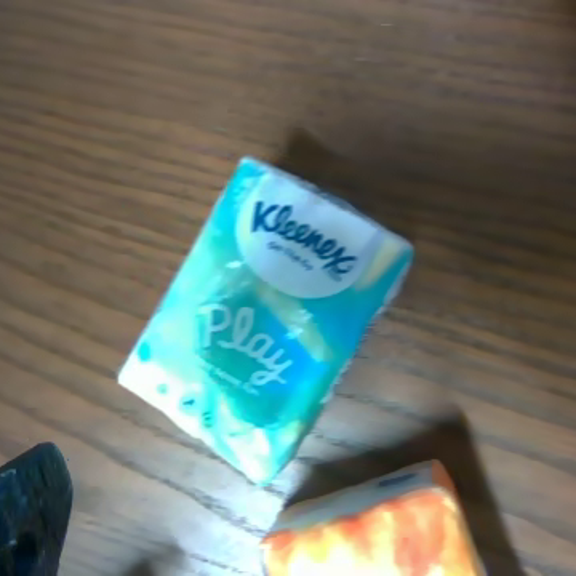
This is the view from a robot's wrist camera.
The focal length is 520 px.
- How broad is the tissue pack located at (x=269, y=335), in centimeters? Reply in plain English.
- The width across the tissue pack located at (x=269, y=335) works out to 5.1 centimeters.
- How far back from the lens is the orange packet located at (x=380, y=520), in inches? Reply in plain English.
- The z-distance from the camera to the orange packet located at (x=380, y=520) is 5.0 inches.
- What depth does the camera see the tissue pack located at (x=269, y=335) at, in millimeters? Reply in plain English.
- From the viewpoint of this photo, the tissue pack located at (x=269, y=335) is 132 millimeters away.
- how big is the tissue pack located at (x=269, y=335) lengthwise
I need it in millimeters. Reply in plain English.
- Lengthwise, the tissue pack located at (x=269, y=335) comes in at around 73 millimeters.
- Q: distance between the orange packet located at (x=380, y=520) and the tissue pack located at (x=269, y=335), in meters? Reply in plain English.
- Straight-line distance, the orange packet located at (x=380, y=520) to the tissue pack located at (x=269, y=335): 0.054 meters.
